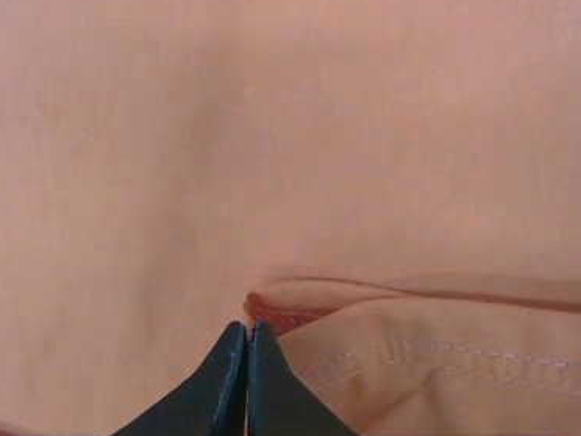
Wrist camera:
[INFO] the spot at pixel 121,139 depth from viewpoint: 17 centimeters
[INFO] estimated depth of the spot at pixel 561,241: 15 centimeters
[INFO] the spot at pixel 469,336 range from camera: 15 centimeters
